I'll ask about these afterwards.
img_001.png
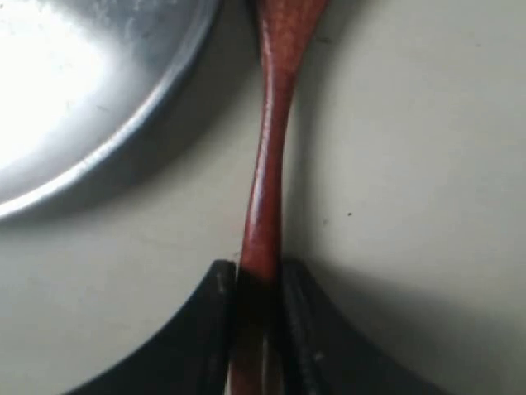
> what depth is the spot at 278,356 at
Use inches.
4.2 inches.
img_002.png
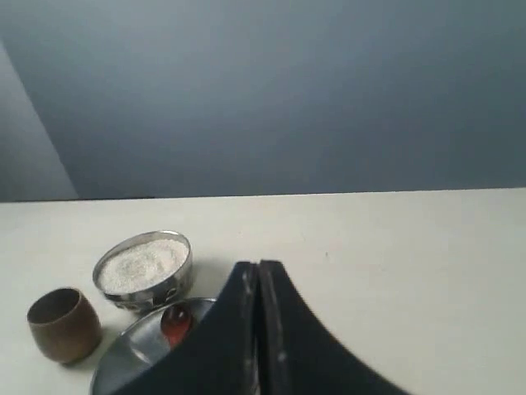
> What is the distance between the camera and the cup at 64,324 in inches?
19.1 inches.
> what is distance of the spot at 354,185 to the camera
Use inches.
39.9 inches.
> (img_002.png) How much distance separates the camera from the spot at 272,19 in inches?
32.8 inches.
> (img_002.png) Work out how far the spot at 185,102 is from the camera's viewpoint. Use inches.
39.5 inches.
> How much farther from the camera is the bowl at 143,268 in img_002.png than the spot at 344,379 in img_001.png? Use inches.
20.4 inches.
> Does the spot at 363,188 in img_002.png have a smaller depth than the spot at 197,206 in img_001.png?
Nope.
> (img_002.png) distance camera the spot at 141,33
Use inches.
36.4 inches.
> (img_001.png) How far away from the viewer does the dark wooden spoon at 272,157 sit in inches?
4.2 inches.
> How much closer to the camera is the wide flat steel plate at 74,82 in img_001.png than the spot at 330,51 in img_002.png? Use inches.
28.2 inches.
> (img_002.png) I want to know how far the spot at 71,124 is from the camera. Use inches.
45.3 inches.
